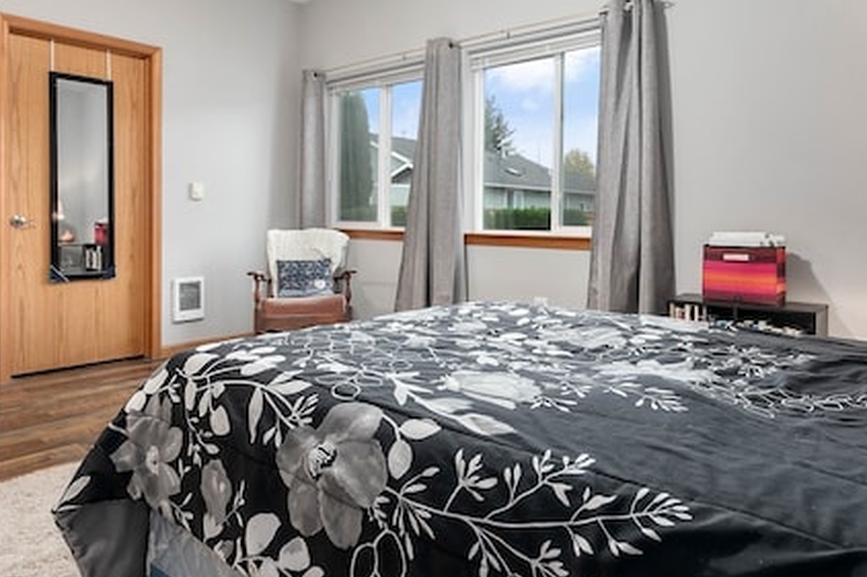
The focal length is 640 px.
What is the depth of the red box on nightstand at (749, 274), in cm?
277.7
